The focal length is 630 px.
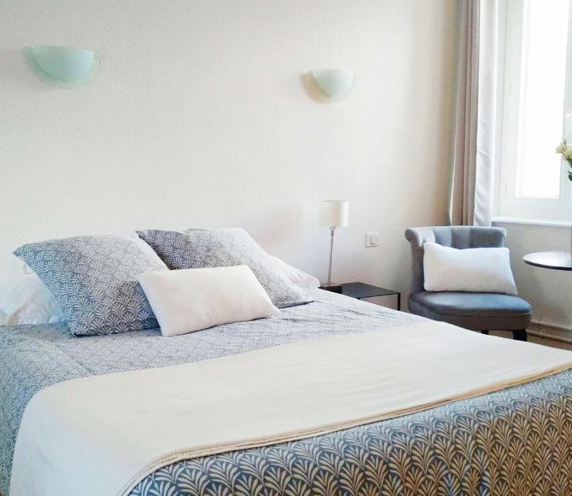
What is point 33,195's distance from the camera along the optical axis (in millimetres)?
2808

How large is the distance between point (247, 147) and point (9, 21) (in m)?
1.25

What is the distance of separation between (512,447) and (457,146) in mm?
2786

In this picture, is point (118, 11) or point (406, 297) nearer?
point (118, 11)

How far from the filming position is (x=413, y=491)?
4.42ft

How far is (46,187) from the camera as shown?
2835 millimetres

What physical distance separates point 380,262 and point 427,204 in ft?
1.72

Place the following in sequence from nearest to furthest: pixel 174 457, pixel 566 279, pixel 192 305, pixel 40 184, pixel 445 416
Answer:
pixel 174 457
pixel 445 416
pixel 192 305
pixel 40 184
pixel 566 279

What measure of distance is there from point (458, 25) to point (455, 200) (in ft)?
3.74

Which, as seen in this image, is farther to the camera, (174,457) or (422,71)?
(422,71)

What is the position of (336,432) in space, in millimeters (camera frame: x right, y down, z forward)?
(112, 405, 1394)

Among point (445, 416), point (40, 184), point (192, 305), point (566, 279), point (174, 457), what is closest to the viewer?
point (174, 457)

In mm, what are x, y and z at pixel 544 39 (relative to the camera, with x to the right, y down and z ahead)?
(1611, -1298, 3846)

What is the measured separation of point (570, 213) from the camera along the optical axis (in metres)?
3.77

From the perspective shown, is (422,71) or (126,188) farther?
(422,71)

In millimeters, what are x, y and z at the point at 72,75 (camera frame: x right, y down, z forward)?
(-936, -761, 2777)

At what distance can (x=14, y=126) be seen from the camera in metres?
2.73

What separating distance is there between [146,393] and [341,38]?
8.59ft

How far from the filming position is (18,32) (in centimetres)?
270

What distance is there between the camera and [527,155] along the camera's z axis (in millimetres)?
4012

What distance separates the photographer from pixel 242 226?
3381 millimetres

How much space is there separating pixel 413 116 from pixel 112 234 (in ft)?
6.84

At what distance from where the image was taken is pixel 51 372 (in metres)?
1.82
